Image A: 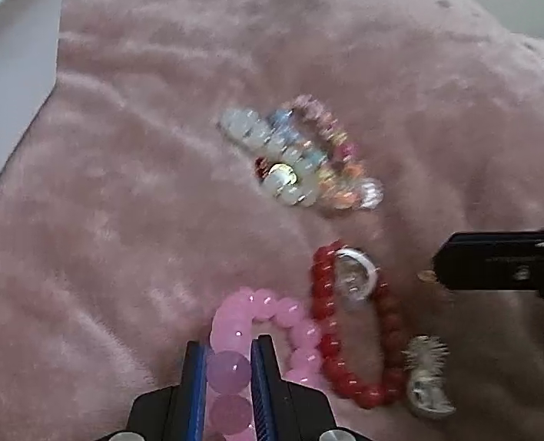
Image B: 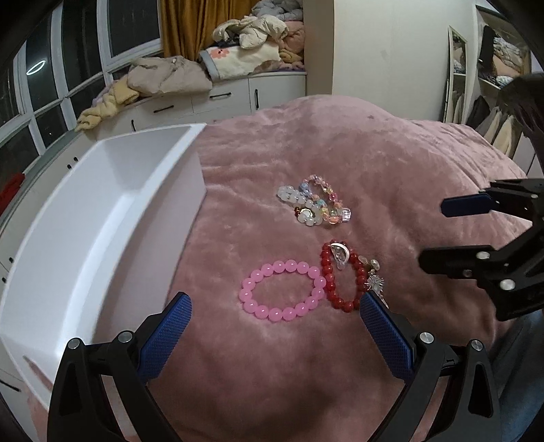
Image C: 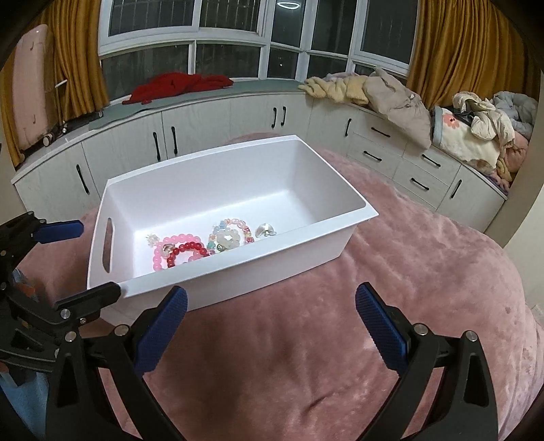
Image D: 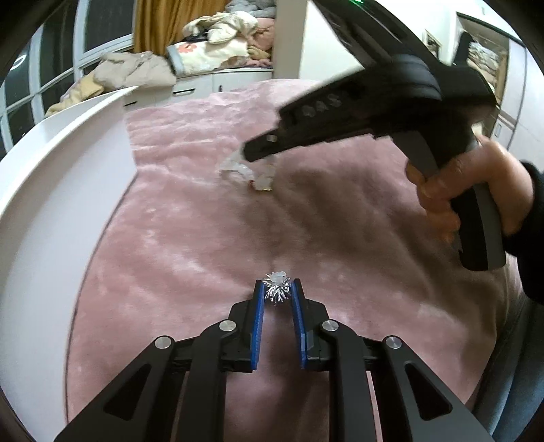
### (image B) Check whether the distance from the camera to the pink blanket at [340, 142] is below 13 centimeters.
no

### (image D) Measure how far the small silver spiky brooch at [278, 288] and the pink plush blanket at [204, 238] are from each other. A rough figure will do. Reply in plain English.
Between the small silver spiky brooch at [278, 288] and the pink plush blanket at [204, 238], the distance is 7 centimeters.

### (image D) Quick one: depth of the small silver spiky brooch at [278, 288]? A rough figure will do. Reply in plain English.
The camera depth at the small silver spiky brooch at [278, 288] is 12 centimeters.

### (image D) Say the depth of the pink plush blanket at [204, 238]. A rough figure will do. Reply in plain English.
The pink plush blanket at [204, 238] lies at roughly 15 centimeters from the camera.

